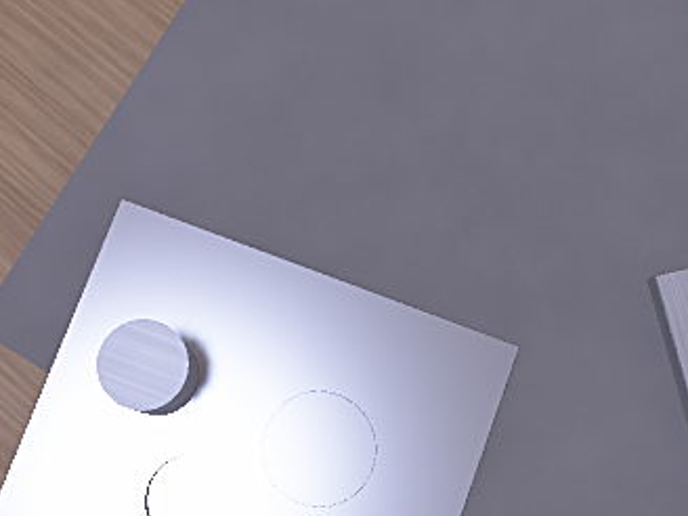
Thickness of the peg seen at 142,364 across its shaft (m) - 0.03 m
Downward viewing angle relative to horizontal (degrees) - 79 degrees
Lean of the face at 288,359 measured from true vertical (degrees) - 90 degrees
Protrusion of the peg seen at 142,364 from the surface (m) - 0.04 m
